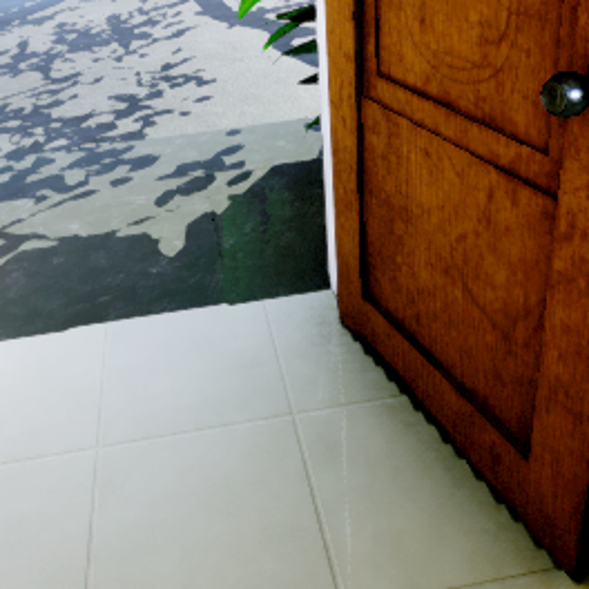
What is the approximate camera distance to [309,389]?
2.00m

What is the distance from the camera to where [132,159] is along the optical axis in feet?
12.4

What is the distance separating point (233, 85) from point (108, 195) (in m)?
2.43

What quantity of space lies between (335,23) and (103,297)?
4.07 feet

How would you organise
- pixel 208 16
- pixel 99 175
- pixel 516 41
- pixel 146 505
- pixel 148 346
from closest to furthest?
pixel 516 41, pixel 146 505, pixel 148 346, pixel 99 175, pixel 208 16

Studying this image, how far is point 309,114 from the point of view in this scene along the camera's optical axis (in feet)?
14.9

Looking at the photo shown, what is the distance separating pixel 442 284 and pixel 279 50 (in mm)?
4677

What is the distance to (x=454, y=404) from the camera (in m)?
1.74

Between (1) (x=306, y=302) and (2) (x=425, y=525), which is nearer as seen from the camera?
(2) (x=425, y=525)

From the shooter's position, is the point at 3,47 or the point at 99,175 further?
the point at 3,47

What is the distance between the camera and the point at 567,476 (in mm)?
1434

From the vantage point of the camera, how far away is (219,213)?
9.26 feet

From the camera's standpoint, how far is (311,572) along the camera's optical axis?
158 centimetres

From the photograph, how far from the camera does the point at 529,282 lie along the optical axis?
1.36 meters

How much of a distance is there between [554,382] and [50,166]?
313 centimetres

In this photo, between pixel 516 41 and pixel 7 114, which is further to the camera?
pixel 7 114

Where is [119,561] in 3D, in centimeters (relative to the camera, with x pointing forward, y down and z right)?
(161, 54, -37)

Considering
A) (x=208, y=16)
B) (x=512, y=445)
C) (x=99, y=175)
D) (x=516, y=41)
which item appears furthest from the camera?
(x=208, y=16)

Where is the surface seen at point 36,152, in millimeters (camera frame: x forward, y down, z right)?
(4323, -906, -1623)

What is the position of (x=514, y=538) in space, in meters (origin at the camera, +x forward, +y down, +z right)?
(1.62, 0.48, 0.45)

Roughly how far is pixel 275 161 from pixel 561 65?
8.59 feet

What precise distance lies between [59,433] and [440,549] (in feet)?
3.20

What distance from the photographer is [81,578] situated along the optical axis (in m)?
1.58
